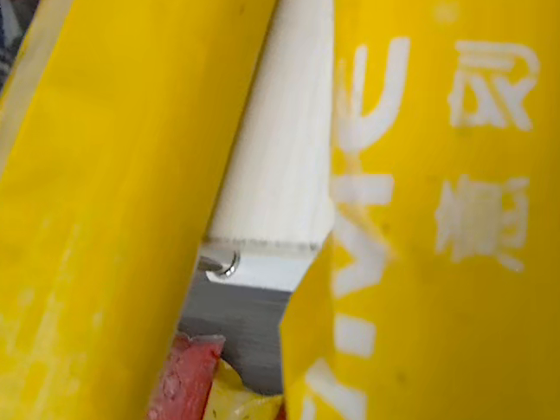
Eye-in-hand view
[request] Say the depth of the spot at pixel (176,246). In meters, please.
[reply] 0.16 meters from the camera.
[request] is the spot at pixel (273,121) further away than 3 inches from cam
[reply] yep
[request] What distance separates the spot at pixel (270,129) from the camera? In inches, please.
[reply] Approximately 6 inches.
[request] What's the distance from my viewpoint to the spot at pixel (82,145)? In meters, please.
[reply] About 0.16 meters.
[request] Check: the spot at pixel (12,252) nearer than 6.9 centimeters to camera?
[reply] nope
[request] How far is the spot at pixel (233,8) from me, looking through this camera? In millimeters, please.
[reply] That's 158 millimeters.
